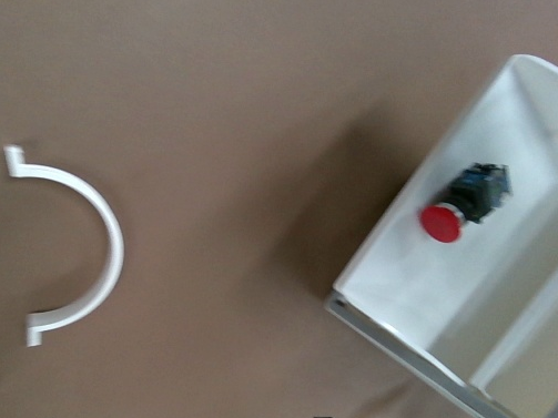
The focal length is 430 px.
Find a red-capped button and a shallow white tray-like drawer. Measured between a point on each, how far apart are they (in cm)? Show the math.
Red-capped button: at (439, 220), depth ≈ 38.8 cm
Shallow white tray-like drawer: at (469, 312), depth ≈ 43.9 cm
Offset across the image ≈ 10.6 cm
Depth offset = 43.9 - 38.8 = 5.1 cm
Total distance = √(offset across the image² + depth offset²) = √(10.6² + 5.1²) = 11.8 cm
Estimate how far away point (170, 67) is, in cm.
40.2
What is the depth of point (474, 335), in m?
0.433
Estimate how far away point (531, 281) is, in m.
0.420
